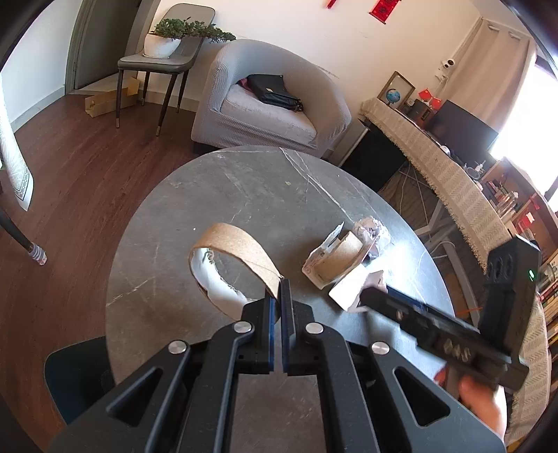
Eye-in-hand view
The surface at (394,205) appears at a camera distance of 60.1 in.
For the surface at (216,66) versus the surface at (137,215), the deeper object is the surface at (216,66).
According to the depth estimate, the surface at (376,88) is 49.2 in from the camera.
